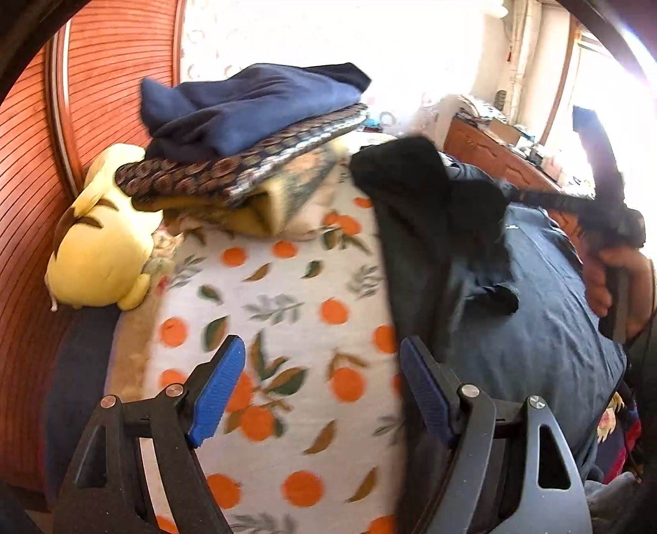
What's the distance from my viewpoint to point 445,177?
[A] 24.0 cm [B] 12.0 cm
A
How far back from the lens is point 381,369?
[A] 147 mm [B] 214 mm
A
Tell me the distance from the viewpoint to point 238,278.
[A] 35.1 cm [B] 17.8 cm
B
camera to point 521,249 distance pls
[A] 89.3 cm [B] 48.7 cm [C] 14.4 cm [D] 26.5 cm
D
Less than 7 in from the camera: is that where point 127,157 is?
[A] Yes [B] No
B
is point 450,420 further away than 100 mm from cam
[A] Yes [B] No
B
